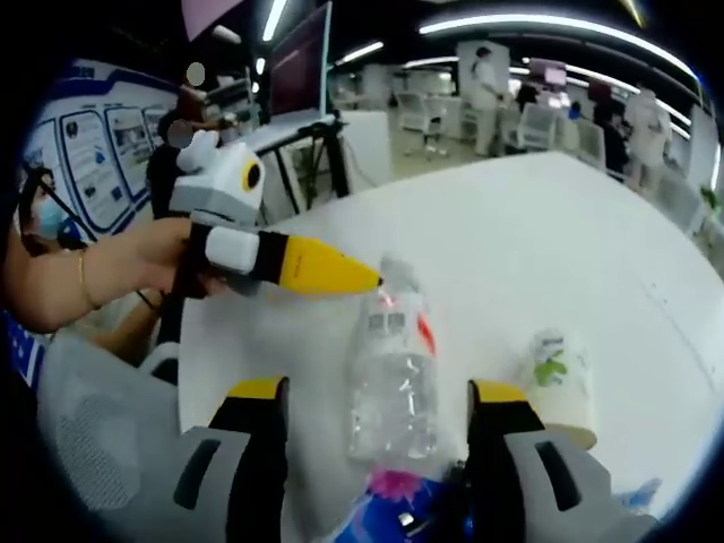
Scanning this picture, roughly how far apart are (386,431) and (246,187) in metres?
0.210

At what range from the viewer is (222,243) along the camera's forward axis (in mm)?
110

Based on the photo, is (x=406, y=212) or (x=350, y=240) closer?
(x=350, y=240)

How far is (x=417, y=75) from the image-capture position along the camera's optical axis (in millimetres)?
3273

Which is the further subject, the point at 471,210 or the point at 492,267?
the point at 471,210

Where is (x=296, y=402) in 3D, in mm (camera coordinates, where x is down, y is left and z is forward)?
(103, 61, 168)

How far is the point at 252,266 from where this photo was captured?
113 millimetres

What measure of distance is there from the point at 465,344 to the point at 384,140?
1.786 metres

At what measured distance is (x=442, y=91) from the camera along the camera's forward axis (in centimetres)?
336.3

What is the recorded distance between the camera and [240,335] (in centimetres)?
22.3

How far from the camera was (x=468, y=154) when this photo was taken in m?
2.652

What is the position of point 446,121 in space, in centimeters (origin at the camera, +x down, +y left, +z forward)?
(-236.3, -112.9, 302.1)

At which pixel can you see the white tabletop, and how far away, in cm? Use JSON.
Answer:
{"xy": [543, 238], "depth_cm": 27.5}

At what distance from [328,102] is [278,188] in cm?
117.1

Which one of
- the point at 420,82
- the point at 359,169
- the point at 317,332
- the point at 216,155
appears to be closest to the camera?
the point at 216,155

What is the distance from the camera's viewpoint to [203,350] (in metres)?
0.212

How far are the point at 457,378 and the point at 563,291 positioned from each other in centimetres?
16.6

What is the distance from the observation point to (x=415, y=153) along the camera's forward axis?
2772mm

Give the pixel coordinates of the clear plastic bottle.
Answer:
(393, 379)
